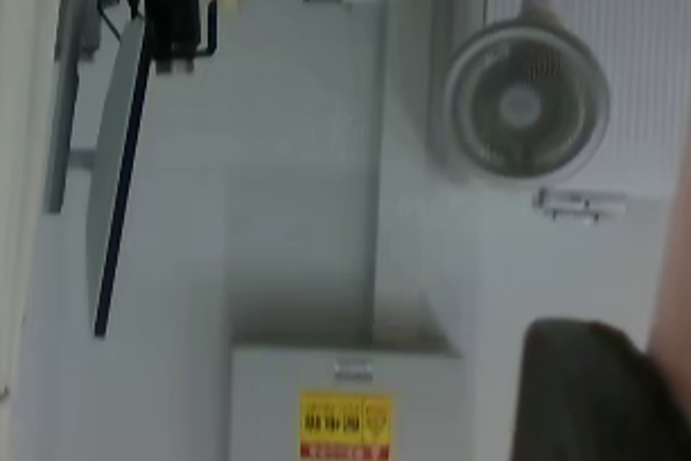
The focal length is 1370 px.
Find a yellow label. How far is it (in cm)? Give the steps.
Location: (344, 428)
Endpoints: (299, 428), (394, 428)
Apparent size = 394 - 299 = 95 px
Real size ≈ 16.3 cm
Distance = focal length * real size / apparent size = 1370 * 16.3 / 95 = 235.1 cm
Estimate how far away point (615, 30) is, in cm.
198.4
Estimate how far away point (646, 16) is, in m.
1.98
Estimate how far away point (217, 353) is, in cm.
244.5
